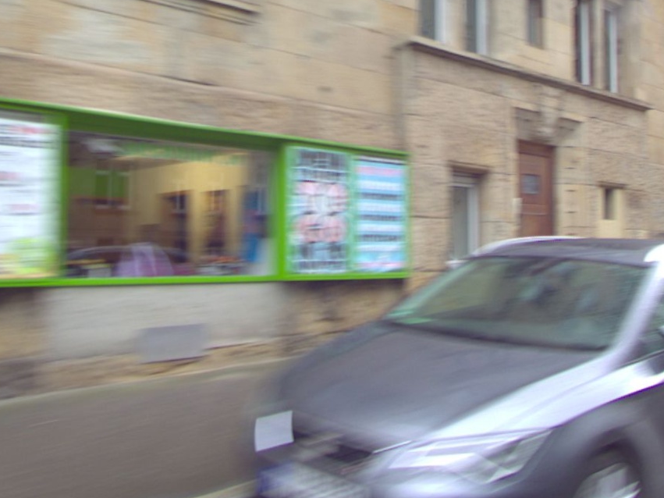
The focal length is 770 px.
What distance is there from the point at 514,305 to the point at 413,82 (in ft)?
14.1

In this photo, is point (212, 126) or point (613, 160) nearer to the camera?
point (212, 126)

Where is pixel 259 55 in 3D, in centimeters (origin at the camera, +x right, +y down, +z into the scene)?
(-75, -189, 778)

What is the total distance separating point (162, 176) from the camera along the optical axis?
37.5ft

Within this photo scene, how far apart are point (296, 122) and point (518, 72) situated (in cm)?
399

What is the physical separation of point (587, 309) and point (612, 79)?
8.49 meters

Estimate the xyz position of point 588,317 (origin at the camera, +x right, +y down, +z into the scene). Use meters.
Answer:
(1.88, 0.48, 5.83)

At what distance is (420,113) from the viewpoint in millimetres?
9164

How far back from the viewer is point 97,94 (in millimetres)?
6505

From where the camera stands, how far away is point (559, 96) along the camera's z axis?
440 inches

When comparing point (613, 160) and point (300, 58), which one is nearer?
point (300, 58)

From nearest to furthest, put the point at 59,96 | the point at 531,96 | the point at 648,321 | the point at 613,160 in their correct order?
the point at 648,321, the point at 59,96, the point at 531,96, the point at 613,160

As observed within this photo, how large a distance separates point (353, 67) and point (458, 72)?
1.65 meters

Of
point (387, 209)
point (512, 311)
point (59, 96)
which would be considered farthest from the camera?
point (387, 209)

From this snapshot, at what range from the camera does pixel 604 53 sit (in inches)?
493

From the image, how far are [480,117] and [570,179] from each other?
2458mm

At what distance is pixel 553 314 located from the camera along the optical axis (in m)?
5.25

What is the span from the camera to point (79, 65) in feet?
21.0

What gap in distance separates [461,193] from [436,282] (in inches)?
236

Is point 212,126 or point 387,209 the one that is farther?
point 387,209

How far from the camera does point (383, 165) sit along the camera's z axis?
28.6 ft

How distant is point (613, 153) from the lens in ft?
40.4

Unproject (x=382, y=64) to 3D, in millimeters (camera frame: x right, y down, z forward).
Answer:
(579, -2080, 9016)
